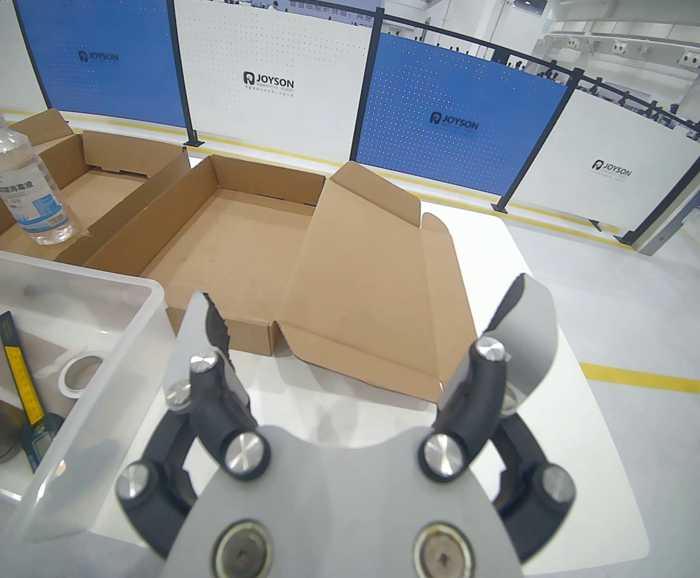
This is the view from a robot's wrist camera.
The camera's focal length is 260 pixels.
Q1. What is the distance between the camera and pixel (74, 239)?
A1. 0.9 feet.

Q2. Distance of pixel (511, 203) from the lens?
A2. 7.9 feet.

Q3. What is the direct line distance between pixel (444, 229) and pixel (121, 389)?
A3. 1.7 feet.

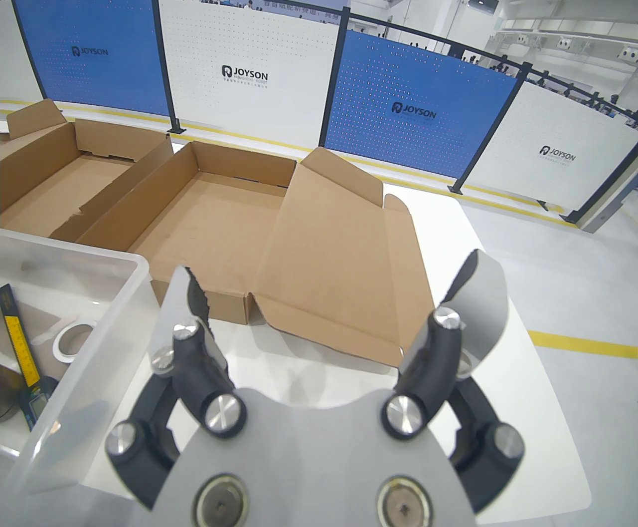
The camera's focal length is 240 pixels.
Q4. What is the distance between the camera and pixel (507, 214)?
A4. 7.2 feet.

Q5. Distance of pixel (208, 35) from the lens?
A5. 6.0 feet.

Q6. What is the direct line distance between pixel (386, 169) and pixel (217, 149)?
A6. 7.4 feet.

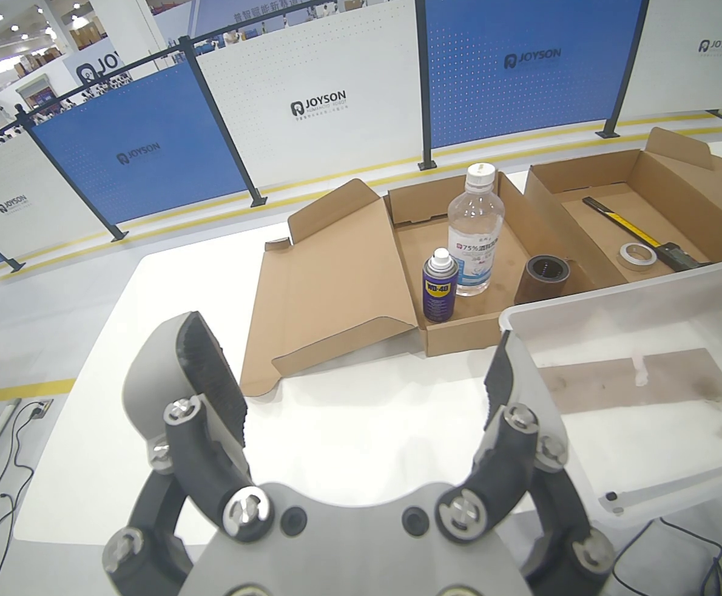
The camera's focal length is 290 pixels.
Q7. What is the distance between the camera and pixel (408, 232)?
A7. 1.9 feet.

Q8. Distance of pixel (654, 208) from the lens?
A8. 1.6 feet.

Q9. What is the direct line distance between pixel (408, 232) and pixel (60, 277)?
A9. 11.2 feet.

